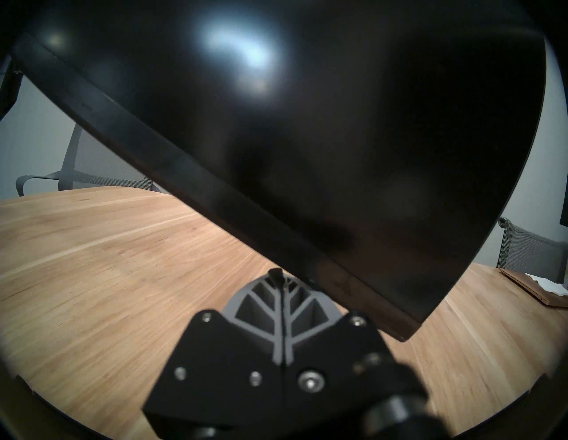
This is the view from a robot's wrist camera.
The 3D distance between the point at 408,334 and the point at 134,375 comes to 6.3 in.
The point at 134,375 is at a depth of 4.1 in.
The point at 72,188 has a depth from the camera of 33.4 in.
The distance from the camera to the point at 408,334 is 4.3 in.
